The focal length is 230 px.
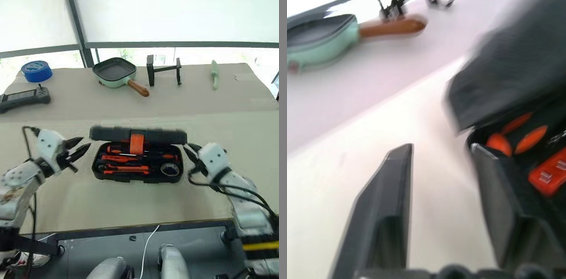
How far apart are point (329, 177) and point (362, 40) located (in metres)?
0.31

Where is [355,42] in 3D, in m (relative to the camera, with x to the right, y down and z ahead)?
(-0.127, -0.175, 0.408)

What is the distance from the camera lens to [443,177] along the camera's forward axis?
165mm

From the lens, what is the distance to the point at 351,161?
20.4cm

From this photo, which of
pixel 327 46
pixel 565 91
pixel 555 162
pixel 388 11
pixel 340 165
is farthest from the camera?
pixel 388 11

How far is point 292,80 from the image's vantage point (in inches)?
15.32

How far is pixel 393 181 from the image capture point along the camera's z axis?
0.06m

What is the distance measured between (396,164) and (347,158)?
150 mm

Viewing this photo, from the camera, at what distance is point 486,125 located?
0.12 metres

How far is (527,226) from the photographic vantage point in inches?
2.10

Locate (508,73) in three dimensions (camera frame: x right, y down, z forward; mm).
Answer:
(48, -38, 133)

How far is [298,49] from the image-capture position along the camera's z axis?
0.37 meters

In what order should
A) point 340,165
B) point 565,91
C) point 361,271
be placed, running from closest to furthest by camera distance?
point 361,271, point 565,91, point 340,165

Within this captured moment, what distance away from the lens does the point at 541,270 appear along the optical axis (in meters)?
0.04

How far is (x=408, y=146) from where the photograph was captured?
84 mm

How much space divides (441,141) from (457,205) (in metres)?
0.06

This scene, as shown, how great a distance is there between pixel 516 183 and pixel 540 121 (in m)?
0.08

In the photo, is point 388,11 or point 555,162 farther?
point 388,11

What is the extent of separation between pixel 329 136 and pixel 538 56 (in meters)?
0.20

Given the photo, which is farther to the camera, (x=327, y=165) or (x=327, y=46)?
(x=327, y=46)

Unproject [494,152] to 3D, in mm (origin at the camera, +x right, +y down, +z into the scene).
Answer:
(23, 5, 78)

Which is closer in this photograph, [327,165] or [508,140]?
[508,140]
